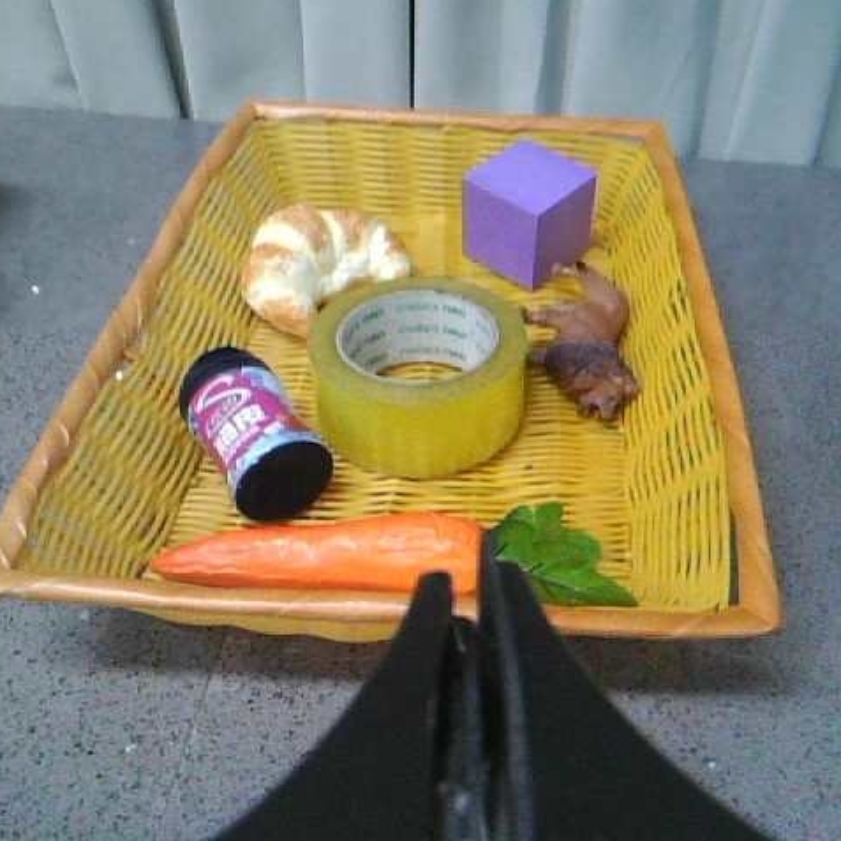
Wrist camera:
Could you estimate the x, y, z coordinates of the brown toy animal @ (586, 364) relative to the camera? I'd like them in m, and the axes are x forward, y left, z up.
Answer: (0.457, -0.068, 0.018)
Express the tape's location in a fingertip-centered frame whose axes match the camera (x forward, y left, z up). Units: m.
Answer: (0.284, 0.030, 0.019)
Please report the offset of the croissant-looking pastry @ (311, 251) from the fingertips as a signed x, y, z triple in m along the camera axes x forward, y left, z up.
Answer: (0.382, 0.086, 0.116)
